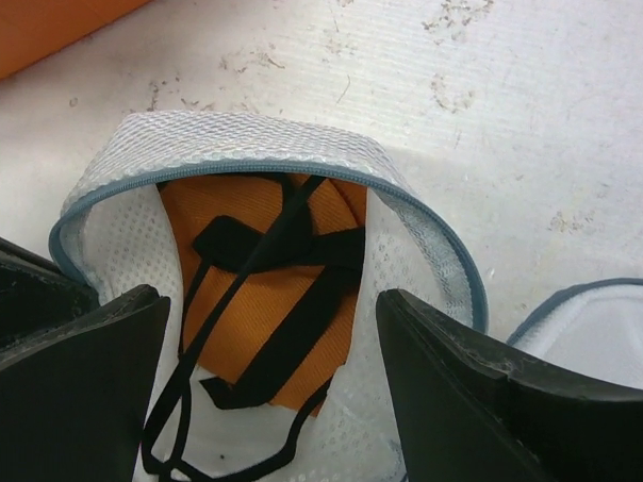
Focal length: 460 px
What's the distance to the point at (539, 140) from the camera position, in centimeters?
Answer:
24.2 cm
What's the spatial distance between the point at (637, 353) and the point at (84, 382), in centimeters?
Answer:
23.0 cm
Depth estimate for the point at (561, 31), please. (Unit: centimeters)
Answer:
24.9 cm
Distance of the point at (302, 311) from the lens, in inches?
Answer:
8.3 in
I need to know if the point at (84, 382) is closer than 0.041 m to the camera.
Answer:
no
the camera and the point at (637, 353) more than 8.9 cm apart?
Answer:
yes
